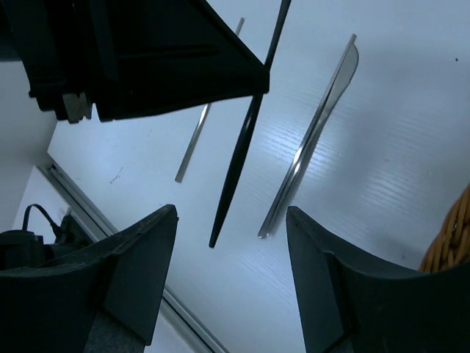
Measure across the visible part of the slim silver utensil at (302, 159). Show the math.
True size ≈ 21.5 cm
Edges: (267, 235), (355, 48)
Size in pixels = sqrt((355 - 267)^2 + (235 - 48)^2) = 207 px
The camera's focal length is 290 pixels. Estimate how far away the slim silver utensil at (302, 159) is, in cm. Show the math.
Depth = focal length * true size / size in pixels = 290 * 21.5 / 207 = 30.1 cm
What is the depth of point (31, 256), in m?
0.39
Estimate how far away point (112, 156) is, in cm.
49.5
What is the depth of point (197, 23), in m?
0.12
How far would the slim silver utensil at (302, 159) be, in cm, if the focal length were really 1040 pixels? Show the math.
Depth = focal length * true size / size in pixels = 1040 * 21.5 / 207 = 108.0 cm
